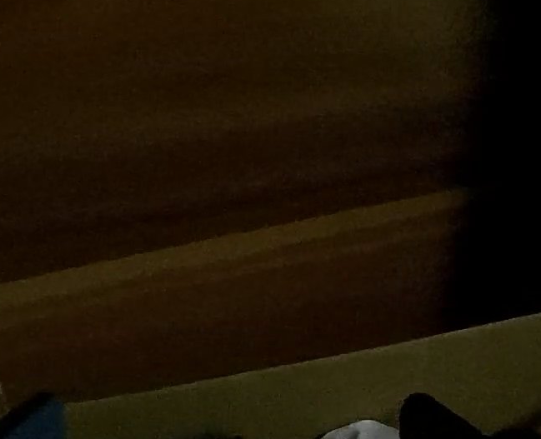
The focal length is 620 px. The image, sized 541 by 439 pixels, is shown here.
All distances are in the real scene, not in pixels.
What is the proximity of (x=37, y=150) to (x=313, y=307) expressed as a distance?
127 mm

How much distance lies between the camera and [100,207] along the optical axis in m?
0.213

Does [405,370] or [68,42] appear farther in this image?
[405,370]

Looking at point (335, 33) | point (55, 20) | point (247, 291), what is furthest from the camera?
point (247, 291)

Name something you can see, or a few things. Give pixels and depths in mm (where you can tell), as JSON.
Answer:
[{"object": "brown wooden panel", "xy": [172, 56], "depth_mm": 197}, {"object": "pale yellowish desktop", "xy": [215, 415]}]

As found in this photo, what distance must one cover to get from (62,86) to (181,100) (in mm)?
40

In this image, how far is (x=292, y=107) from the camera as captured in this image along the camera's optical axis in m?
0.217

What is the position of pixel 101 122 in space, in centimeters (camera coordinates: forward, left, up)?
(20.0, 5.6, 3.3)

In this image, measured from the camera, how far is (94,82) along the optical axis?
0.194 meters

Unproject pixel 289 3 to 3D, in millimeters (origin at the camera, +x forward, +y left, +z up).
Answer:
(201, -7, 73)

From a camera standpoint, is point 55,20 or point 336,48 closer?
point 55,20

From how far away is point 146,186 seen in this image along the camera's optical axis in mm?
215

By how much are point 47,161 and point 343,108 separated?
0.347ft

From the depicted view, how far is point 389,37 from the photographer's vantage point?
21.6cm

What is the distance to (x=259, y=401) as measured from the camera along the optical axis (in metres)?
0.206

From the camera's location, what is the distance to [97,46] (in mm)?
188

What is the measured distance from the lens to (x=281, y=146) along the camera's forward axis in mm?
223

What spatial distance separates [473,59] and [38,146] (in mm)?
165
